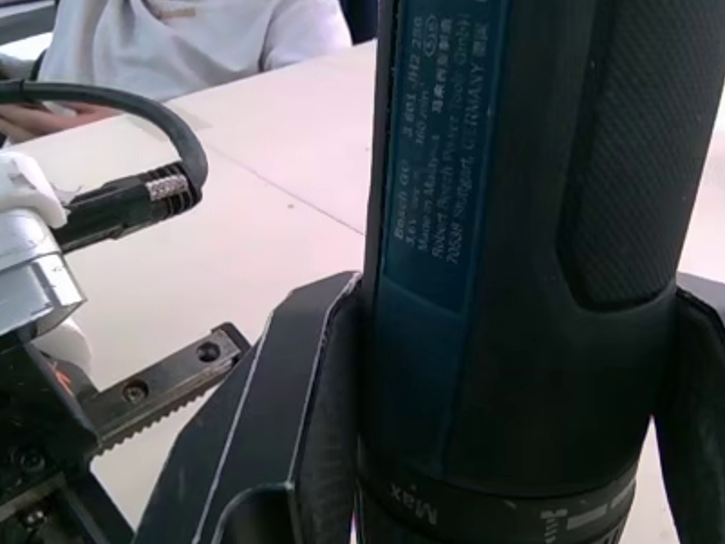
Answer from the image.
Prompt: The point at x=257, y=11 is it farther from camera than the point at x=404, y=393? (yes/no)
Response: yes

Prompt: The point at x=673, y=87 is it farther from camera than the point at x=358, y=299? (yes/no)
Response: no

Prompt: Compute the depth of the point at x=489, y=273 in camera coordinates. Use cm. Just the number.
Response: 6.7

